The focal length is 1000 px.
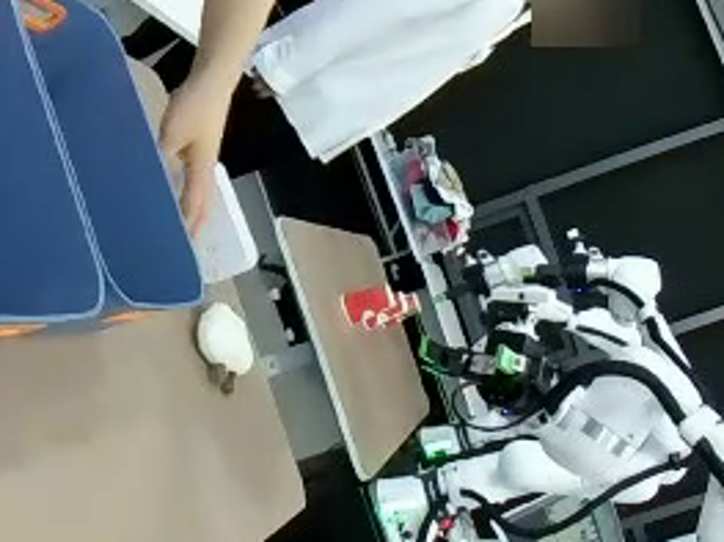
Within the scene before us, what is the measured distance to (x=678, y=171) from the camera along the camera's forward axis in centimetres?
425.4

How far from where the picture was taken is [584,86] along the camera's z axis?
14.045 feet

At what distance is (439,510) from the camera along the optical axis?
7.153 feet

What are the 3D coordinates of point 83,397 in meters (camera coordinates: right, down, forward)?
(-0.219, 0.099, 0.763)

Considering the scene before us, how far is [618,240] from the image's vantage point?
435.1cm

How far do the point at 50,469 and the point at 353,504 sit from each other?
1407 millimetres

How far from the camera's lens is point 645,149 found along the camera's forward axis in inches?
167.81

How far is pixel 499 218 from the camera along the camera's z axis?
4.420 meters

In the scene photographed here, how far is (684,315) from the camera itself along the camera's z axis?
14.200 ft

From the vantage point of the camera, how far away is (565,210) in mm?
4368

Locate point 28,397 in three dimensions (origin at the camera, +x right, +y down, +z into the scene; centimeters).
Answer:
(-23.7, 8.9, 68.0)

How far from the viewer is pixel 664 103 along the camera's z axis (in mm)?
4227

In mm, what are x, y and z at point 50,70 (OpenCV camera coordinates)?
(-280, -189, 872)
